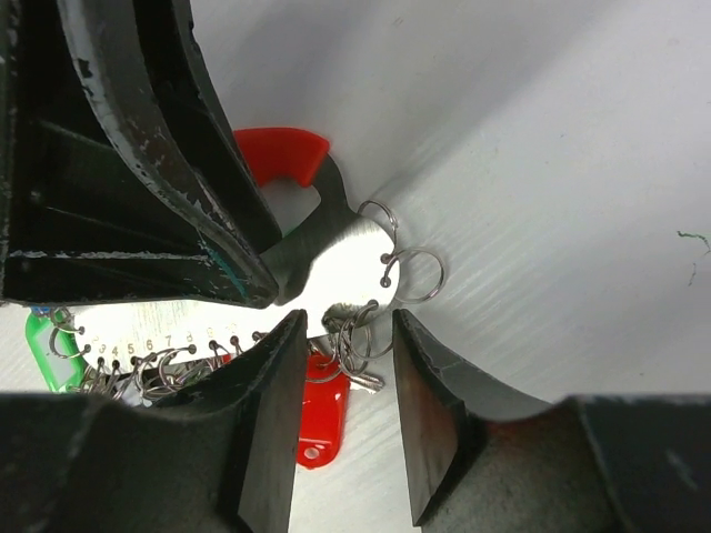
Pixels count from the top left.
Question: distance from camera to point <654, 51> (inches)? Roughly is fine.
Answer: Roughly 5 inches from the viewpoint.

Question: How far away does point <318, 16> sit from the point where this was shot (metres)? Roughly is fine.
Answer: That's 0.16 metres.

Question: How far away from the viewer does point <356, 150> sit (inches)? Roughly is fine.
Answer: That's 6 inches.

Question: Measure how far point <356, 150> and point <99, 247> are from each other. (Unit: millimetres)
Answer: I'd say 93 millimetres.

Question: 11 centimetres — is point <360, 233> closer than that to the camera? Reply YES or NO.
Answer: NO

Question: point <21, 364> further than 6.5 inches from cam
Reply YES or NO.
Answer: YES

